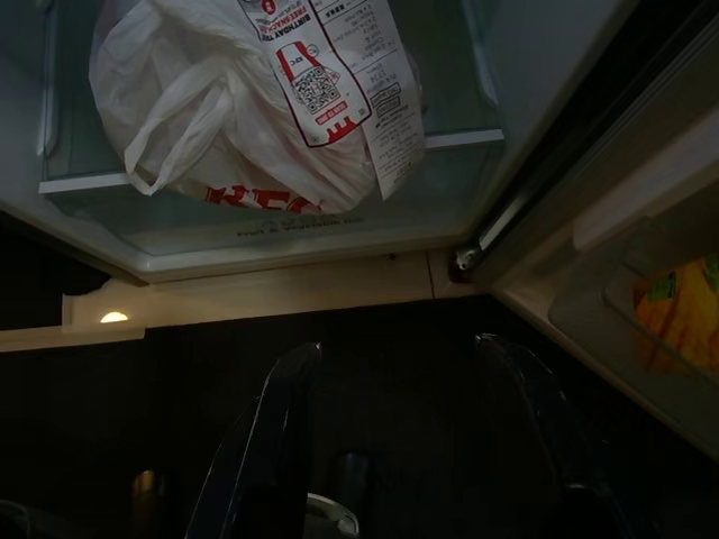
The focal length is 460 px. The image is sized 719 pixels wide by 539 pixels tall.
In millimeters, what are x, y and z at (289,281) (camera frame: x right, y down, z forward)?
(-108, 26, 720)

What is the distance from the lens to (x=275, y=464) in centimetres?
6.8

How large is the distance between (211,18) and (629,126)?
25.8 cm

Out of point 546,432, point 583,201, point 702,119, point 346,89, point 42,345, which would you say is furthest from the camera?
point 42,345

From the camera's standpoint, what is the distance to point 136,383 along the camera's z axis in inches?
26.79

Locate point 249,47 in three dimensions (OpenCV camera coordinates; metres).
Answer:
(-0.064, -0.131, 0.271)

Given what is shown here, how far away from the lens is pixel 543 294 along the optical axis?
0.598m

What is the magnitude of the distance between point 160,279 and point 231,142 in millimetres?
431

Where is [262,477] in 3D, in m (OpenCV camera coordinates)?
(-0.014, 0.031, 0.066)

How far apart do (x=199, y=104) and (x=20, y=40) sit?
27.9cm

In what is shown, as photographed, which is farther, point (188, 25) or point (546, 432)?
point (188, 25)

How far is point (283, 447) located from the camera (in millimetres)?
72

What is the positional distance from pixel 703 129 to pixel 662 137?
0.094 ft

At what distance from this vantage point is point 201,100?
0.301 m

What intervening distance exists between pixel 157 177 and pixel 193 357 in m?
0.428

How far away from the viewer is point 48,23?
479 mm

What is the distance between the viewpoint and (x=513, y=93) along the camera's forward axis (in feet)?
1.375

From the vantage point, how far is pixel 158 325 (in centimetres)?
70.3

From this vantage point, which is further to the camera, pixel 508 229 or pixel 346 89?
pixel 508 229

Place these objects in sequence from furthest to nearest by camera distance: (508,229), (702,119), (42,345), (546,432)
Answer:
(42,345) > (508,229) > (702,119) > (546,432)

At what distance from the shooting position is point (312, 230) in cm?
62.2

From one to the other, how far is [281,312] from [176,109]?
44.7 centimetres

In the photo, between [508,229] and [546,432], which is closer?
[546,432]
